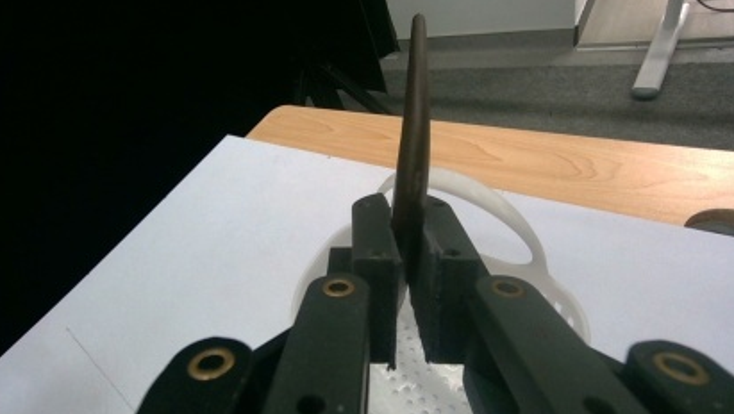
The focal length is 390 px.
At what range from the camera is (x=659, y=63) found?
1.170m

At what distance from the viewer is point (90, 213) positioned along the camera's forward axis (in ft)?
3.185

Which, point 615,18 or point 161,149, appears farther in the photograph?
point 615,18

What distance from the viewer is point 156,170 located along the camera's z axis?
42.77 inches

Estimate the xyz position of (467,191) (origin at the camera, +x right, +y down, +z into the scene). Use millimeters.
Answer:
(41, -6, 161)

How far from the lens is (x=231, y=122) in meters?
1.253

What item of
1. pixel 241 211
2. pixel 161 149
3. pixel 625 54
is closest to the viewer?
pixel 241 211

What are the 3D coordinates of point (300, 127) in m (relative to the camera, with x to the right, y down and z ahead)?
(-0.092, -0.111, 0.540)

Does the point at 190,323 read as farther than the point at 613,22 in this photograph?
No

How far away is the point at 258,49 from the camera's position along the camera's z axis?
4.180ft

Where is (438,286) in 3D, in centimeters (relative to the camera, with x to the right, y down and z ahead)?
(1.4, 1.6, 7.6)

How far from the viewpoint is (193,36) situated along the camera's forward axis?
3.574 ft

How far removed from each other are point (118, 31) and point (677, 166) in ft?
3.720

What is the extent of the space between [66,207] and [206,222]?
736 millimetres

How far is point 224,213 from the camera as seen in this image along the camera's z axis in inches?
17.23

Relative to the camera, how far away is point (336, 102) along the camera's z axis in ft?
5.046

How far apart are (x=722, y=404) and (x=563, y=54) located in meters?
1.629

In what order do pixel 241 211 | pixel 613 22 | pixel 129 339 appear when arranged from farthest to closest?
pixel 613 22, pixel 241 211, pixel 129 339

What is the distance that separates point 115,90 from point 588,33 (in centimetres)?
156.8

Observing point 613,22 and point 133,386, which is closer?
point 133,386

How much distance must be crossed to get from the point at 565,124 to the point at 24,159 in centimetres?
142.2

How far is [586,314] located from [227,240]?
32.8 centimetres

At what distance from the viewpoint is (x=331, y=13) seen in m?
1.267
